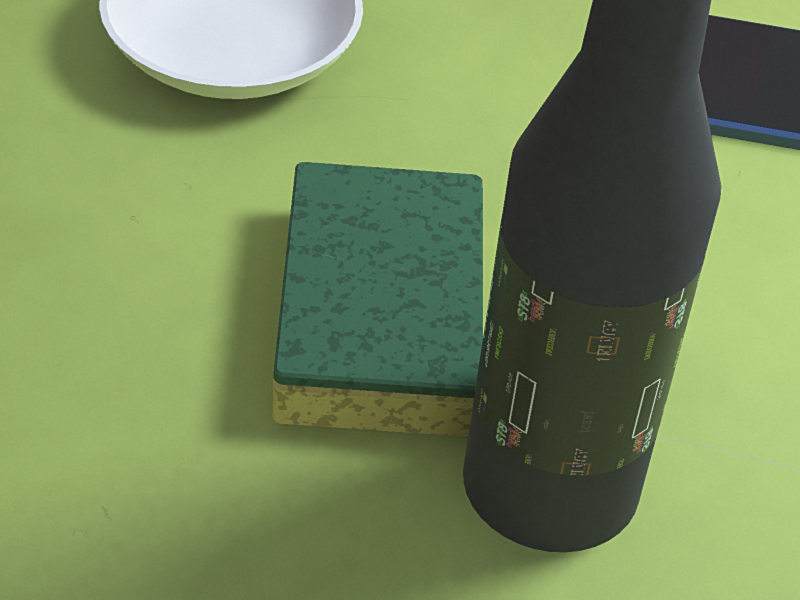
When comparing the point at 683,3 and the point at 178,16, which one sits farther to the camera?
the point at 178,16

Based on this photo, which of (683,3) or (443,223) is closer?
(683,3)

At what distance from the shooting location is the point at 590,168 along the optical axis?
1.603 feet

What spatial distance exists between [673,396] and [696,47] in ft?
0.659

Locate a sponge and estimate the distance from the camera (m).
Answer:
[381, 300], 0.631 m

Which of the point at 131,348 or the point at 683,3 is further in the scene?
the point at 131,348

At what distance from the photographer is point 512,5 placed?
799 millimetres

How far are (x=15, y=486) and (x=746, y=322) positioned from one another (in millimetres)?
270

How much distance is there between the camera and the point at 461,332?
0.623 meters

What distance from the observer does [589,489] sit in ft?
1.877

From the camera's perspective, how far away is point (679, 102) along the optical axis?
18.94 inches

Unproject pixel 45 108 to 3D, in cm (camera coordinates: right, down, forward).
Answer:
(-14.1, -7.6, 72.9)

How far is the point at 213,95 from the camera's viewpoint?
71.8 centimetres

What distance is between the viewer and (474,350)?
24.31 inches

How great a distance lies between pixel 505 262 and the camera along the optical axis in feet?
1.735

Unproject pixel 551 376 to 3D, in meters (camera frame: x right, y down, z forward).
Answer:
(0.044, 0.022, 0.537)

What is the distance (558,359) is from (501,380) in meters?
0.029

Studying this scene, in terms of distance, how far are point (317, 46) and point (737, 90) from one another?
17.5 cm
